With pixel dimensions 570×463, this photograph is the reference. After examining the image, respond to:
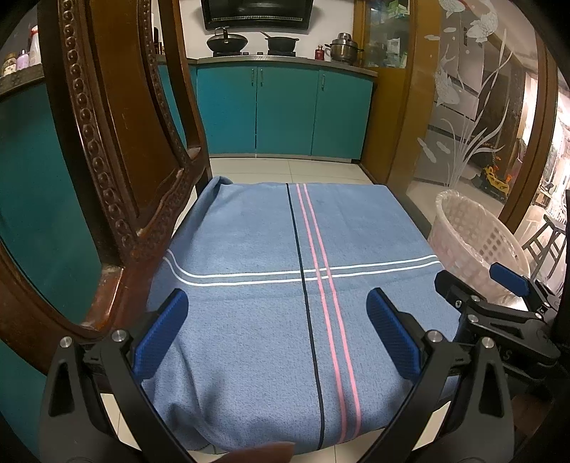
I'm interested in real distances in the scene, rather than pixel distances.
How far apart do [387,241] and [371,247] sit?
0.036 m

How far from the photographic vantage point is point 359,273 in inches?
10.65

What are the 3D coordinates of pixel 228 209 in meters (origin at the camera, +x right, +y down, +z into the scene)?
(-0.083, -0.035, 0.371)

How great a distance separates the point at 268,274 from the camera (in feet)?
0.881

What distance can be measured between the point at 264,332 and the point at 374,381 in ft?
0.414

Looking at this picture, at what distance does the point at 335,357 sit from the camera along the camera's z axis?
0.186 meters

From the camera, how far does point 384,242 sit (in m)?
0.316

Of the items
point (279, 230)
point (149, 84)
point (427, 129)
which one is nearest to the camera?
point (149, 84)

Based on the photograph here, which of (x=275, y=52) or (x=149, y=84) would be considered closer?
(x=149, y=84)

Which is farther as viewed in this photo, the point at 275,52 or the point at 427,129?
the point at 275,52

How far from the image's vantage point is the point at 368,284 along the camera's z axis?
0.840 feet

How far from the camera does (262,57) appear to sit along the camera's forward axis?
1.105 m

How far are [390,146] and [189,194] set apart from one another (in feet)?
4.362

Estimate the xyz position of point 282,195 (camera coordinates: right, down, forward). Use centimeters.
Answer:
(1.1, -6.4, 41.0)

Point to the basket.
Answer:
(474, 246)

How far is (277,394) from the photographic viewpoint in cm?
15.7

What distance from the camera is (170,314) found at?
0.085 m

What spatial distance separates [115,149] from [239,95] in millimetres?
1424
